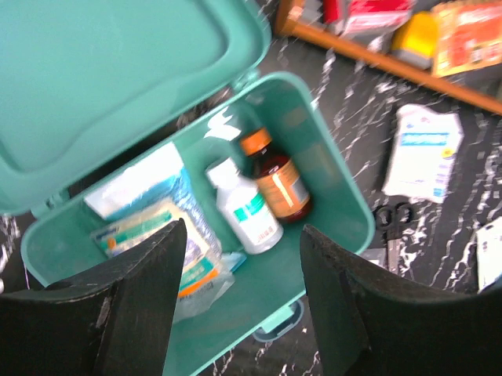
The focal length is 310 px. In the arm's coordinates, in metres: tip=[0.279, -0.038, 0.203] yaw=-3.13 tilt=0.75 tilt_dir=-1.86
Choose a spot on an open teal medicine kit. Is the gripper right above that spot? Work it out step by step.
Open teal medicine kit: at (346, 200)
Spot straight below the gripper: (198, 180)
Error right in the image ≈ 0.113 m
Error up in the image ≈ -0.007 m
Image right, in the arm's axes = (cos(yaw), sin(yaw)) = (cos(-3.13), sin(-3.13)) = (-1.000, -0.012)
Image up, in the arm's axes = (-sin(yaw), cos(yaw)) = (0.012, -1.000)
Move = error right * image right + error up * image up = 0.113 * (-1.000, -0.012) + (-0.007) * (0.012, -1.000) = (-0.113, 0.006) m
Goal = tip + move = (0.279, -0.038) + (-0.113, 0.006) = (0.166, -0.032) m
Length of the move = sqrt((-0.113)^2 + 0.006^2) = 0.113 m
Lined up (within 0.02 m)? 0.113 >= 0.02, so no
